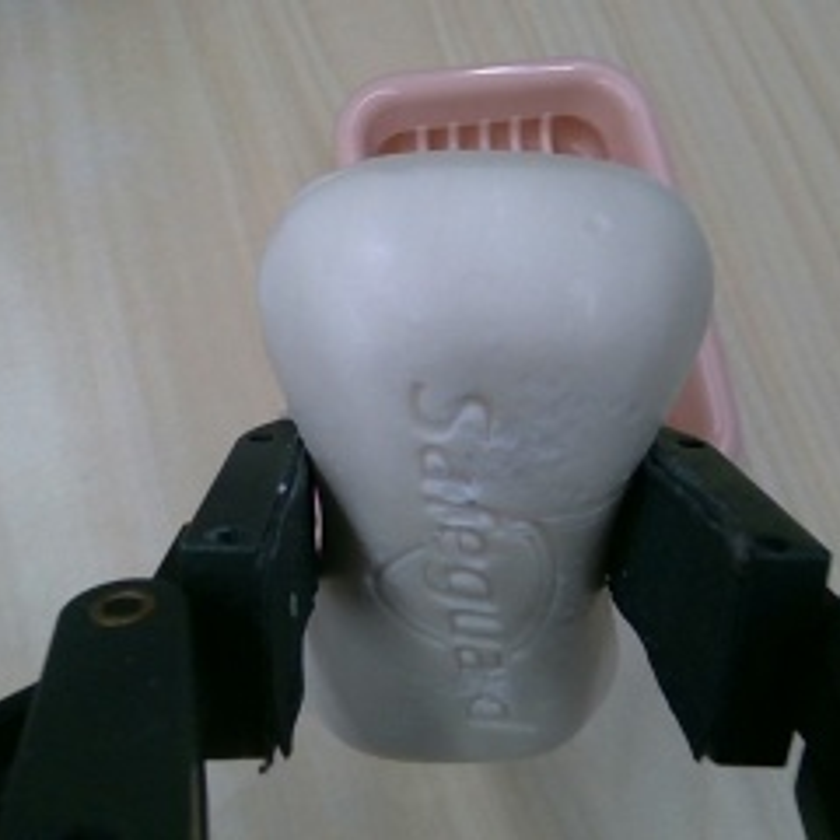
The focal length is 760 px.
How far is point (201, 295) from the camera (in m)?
0.215
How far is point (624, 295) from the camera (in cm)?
7.3
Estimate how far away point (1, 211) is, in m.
0.220
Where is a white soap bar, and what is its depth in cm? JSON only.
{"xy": [488, 281], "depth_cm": 7.2}
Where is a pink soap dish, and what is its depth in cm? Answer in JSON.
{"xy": [558, 106], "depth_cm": 20.2}
